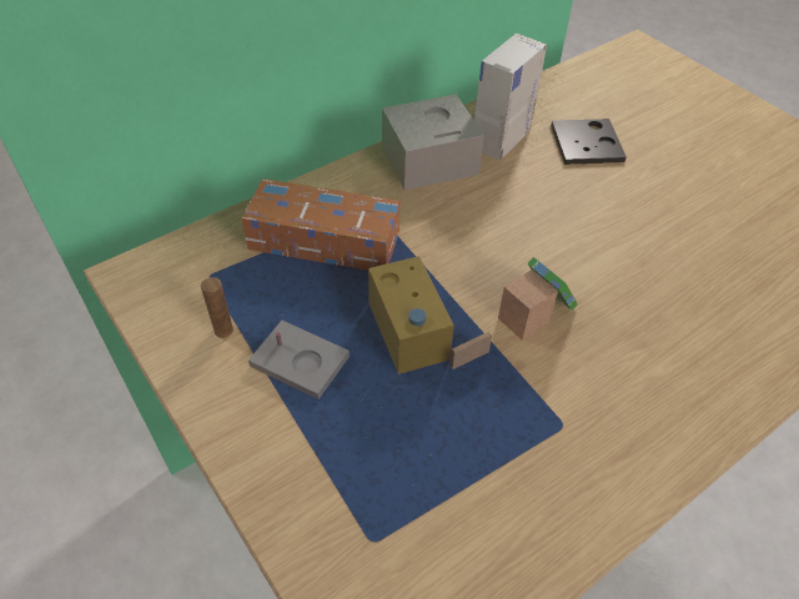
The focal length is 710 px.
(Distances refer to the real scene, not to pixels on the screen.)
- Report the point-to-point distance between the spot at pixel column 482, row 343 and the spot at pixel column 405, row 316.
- ~4.0 inches
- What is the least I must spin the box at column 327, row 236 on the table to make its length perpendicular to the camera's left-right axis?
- ~79°
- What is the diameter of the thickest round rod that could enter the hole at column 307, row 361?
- ~1.4 inches
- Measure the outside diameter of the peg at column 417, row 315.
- ~0.8 inches
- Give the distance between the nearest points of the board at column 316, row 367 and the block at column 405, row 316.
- ~1.9 inches
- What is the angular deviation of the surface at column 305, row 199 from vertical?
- ~90°
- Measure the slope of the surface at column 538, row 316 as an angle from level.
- ~90°
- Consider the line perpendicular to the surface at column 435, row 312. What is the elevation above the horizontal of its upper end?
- ~90°
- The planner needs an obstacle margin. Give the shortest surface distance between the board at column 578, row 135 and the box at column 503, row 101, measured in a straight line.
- ~1.4 inches
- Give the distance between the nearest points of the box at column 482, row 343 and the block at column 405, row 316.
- ~0.3 inches
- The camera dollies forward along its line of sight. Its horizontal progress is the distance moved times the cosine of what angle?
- ~50°
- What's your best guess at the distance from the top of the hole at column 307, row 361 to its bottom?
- ~0.2 inches
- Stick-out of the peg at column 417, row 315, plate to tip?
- ~0.3 inches
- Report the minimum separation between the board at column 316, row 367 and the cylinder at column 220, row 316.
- ~1.9 inches
